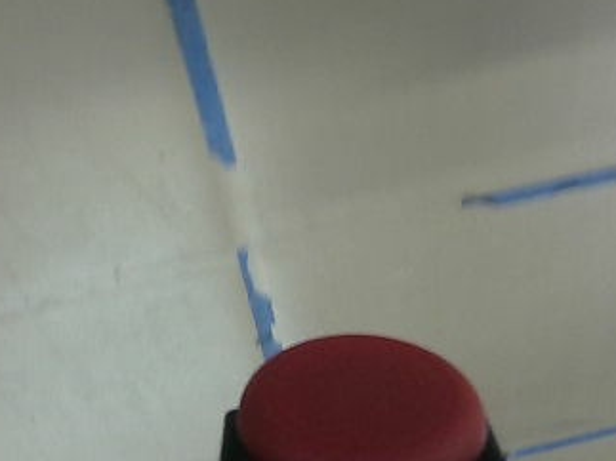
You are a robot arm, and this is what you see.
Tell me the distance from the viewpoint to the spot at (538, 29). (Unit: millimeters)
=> 370 millimeters
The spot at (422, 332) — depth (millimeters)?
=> 522 millimeters
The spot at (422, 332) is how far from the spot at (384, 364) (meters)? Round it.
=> 0.38 meters
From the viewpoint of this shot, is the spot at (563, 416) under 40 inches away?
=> Yes
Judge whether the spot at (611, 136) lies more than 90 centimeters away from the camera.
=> No
